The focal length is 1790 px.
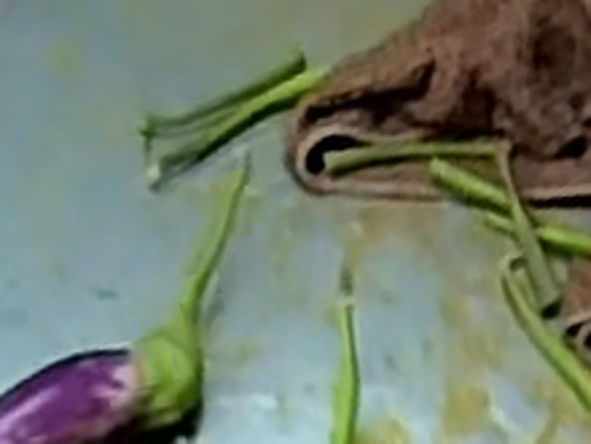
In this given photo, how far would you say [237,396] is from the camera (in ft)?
2.25

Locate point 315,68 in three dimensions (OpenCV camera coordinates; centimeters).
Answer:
(0.9, -6.8, 79.9)

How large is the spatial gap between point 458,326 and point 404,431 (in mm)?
53

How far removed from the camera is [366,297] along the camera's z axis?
0.72 meters

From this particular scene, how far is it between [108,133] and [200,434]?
164 mm

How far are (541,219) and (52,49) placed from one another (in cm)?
23.2

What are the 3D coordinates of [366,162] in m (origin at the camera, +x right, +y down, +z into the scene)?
(0.030, -0.025, 0.753)

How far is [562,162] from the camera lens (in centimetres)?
76.6

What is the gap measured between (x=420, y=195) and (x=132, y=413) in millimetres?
168

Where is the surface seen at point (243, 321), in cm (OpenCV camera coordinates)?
(-2.1, 3.9, 70.7)

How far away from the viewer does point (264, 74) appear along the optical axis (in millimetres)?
804

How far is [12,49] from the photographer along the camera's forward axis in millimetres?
809

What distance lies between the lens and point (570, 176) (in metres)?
0.77

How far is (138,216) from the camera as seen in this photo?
0.75 m

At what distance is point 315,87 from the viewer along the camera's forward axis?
0.77 m

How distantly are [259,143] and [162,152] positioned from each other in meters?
0.04

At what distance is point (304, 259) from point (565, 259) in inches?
4.16

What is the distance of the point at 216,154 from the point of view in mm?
766
